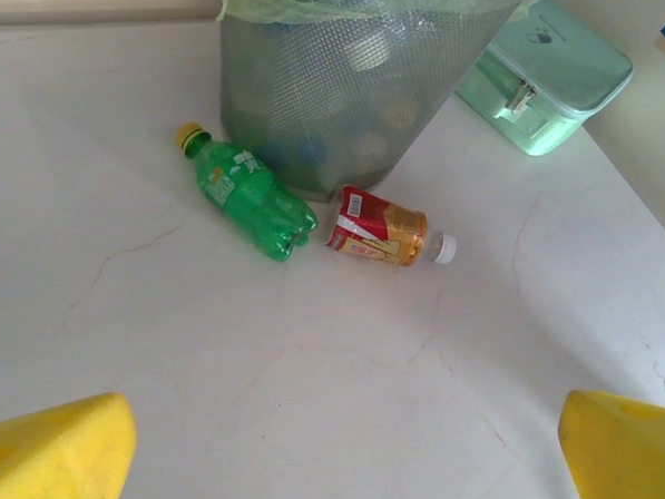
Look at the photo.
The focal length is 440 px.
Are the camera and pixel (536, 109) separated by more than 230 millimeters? Yes
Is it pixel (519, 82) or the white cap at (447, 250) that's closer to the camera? The white cap at (447, 250), I think.
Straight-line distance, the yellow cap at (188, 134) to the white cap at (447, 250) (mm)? 279 millimeters or so.
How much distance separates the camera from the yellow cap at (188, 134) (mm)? Roughly 424 millimeters.
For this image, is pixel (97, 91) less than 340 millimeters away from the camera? No
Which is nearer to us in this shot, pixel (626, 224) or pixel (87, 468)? Pixel (87, 468) sits closer.
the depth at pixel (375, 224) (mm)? Pixel (375, 224) sits about 411 millimeters away.
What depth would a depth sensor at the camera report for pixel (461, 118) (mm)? Somewhere near 609 millimeters.
